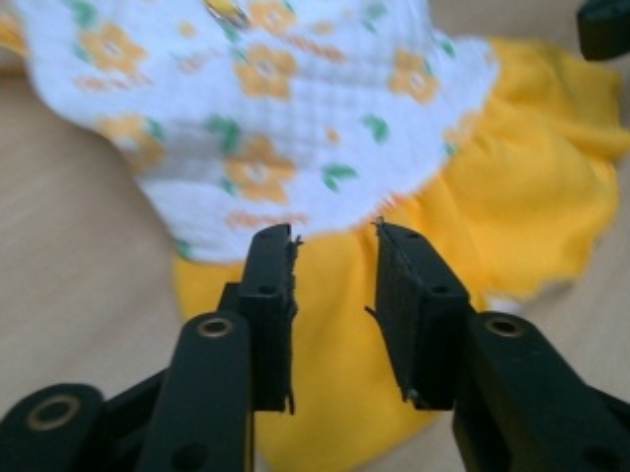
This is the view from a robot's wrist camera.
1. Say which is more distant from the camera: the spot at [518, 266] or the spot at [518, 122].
spot at [518, 122]
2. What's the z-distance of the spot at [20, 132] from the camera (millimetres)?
188
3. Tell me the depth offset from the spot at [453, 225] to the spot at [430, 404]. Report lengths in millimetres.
-98
